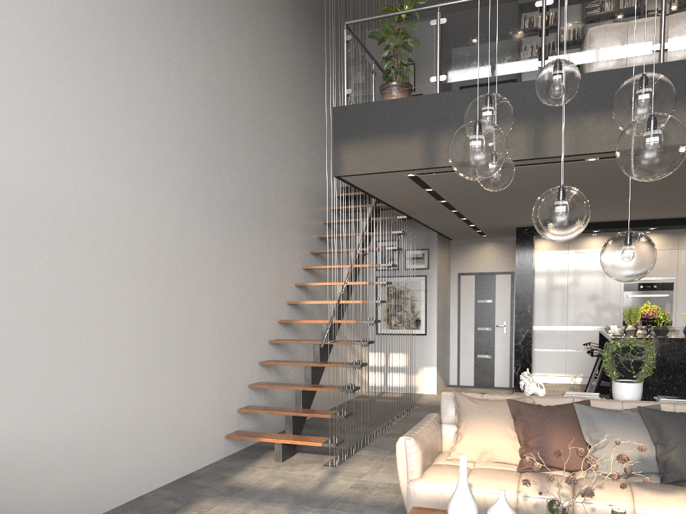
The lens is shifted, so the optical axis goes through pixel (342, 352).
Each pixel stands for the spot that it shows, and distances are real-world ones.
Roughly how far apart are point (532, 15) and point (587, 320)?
5.34m

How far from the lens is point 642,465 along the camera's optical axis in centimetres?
375

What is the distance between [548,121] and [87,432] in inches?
164

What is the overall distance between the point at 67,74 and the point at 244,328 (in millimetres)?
2863

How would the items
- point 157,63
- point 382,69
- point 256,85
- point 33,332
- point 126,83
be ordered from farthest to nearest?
point 256,85 → point 382,69 → point 157,63 → point 126,83 → point 33,332

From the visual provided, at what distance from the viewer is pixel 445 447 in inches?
178

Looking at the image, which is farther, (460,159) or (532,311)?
(532,311)

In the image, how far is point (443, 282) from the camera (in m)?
10.1

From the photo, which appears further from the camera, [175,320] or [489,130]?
[175,320]

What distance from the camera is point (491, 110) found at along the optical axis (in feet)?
8.26

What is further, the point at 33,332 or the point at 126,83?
the point at 126,83

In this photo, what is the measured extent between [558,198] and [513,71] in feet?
9.22

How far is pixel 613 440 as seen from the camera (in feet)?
12.5

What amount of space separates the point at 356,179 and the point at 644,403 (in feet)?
9.98

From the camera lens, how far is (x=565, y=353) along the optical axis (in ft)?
29.9

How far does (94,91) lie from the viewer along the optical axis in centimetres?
413

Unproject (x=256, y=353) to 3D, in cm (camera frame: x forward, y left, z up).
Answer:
(639, 95, -1)

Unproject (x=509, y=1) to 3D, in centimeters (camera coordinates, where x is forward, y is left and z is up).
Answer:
(868, -246, 520)

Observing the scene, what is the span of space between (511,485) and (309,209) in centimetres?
500

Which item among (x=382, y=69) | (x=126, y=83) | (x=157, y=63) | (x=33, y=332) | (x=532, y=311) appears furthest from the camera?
(x=532, y=311)

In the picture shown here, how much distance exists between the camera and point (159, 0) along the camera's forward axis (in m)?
4.76

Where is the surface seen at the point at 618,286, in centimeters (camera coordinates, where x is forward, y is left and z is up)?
(876, -412, 99)

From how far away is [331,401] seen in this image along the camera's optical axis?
8524 mm
